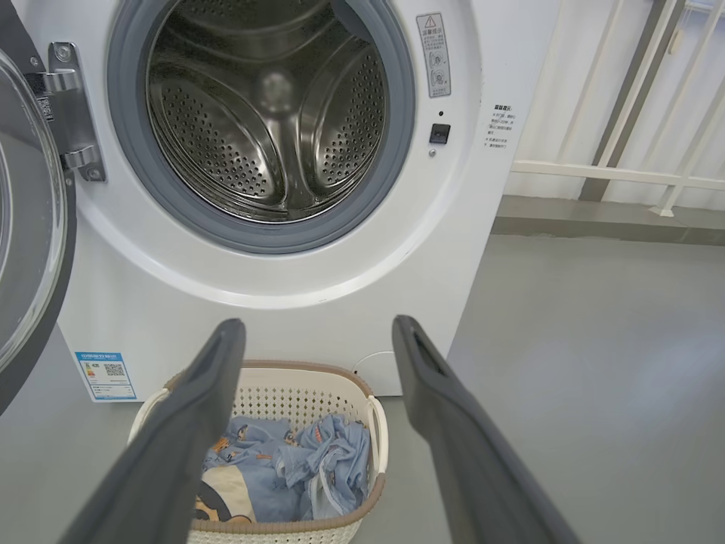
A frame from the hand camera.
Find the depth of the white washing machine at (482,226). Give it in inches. Estimated at 19.5 inches.
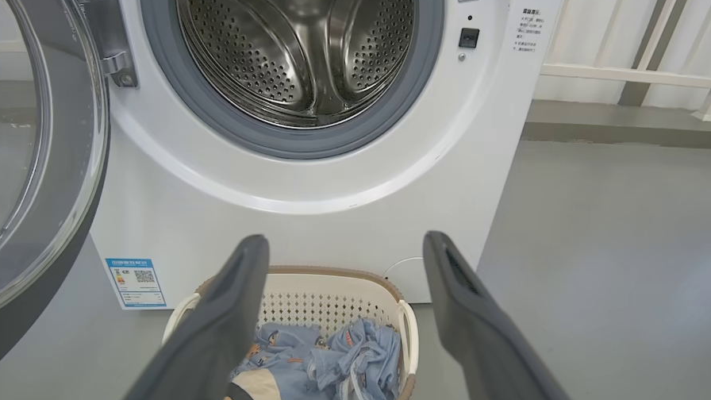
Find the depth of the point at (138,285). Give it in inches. Estimated at 23.4 inches.
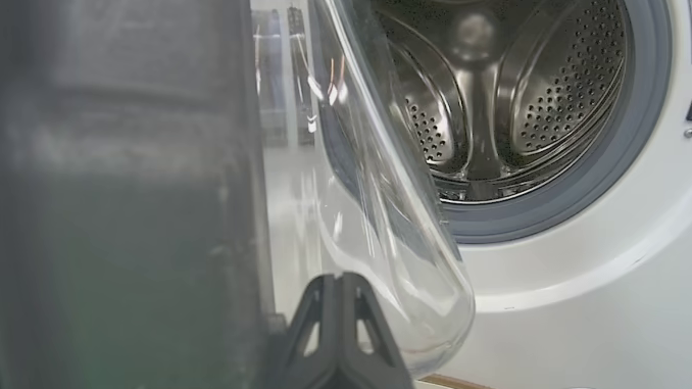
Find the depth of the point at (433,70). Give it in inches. Estimated at 31.2 inches.
